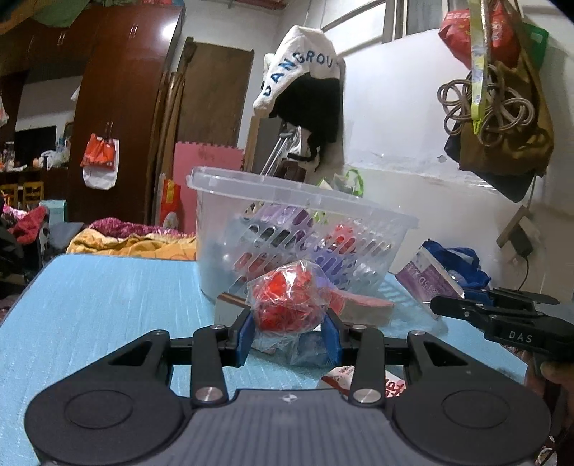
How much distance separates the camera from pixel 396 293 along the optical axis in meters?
0.409

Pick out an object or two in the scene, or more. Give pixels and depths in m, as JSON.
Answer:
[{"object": "bench", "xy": [100, 298], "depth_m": 0.219}]

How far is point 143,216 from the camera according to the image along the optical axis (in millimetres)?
2117

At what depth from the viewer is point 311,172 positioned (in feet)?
5.169

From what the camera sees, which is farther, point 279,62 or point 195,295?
point 279,62

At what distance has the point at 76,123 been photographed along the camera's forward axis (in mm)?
1564

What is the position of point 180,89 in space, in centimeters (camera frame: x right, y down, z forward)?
(-109.6, -170.4, 220.7)

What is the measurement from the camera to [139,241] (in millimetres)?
1012

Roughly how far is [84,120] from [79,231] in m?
1.385

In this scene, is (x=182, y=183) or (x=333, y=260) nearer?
(x=333, y=260)

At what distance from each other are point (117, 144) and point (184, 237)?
4.691ft

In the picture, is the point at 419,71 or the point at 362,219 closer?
the point at 362,219

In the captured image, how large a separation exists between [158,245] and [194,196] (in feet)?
5.623

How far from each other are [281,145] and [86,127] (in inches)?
68.39

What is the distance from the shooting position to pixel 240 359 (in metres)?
0.101

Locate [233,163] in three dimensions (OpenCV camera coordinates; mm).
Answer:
(-577, -980, 2718)

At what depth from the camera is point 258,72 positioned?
8.161 feet

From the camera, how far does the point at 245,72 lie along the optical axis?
2.447 m
